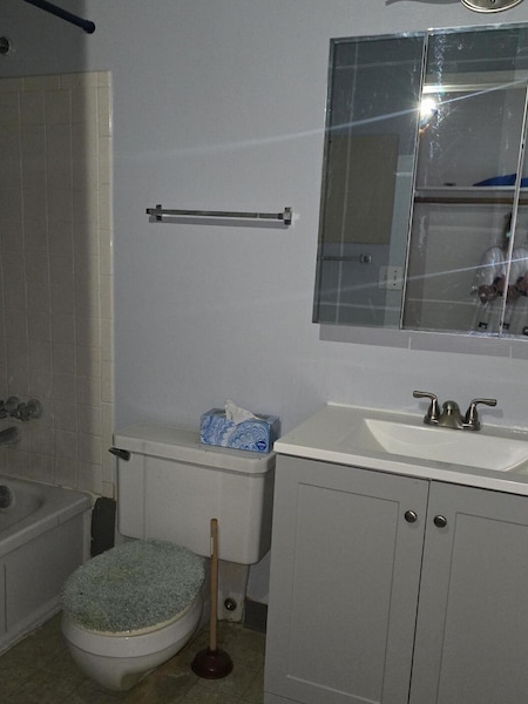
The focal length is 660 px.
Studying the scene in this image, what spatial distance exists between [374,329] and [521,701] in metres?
1.06

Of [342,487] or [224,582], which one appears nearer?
[342,487]

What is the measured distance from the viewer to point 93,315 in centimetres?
241

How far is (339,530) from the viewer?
5.44ft

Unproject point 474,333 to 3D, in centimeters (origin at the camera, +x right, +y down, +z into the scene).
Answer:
(61, -5, 193)

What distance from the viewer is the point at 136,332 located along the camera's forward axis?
2.37 metres

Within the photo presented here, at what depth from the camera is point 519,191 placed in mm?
1864

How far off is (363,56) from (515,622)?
5.19 feet

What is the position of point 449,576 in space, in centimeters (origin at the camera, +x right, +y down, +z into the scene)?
(44, 53, 156)

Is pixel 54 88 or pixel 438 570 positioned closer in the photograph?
pixel 438 570

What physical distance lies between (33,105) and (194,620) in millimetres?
1821

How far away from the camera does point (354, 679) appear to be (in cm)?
170

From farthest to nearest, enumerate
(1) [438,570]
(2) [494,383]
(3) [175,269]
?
(3) [175,269] → (2) [494,383] → (1) [438,570]

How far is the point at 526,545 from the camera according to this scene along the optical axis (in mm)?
1483

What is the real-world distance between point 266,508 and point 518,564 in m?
0.82

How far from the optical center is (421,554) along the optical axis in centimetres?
158

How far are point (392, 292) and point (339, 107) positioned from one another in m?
0.58

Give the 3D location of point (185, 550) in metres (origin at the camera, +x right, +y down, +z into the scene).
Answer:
(-0.24, 0.62, 2.04)

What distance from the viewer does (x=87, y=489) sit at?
8.26 feet

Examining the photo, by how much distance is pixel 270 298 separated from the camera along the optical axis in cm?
216

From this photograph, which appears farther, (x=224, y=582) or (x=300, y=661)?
(x=224, y=582)

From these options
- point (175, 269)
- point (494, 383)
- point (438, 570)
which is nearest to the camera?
point (438, 570)

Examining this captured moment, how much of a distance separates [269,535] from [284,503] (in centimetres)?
48
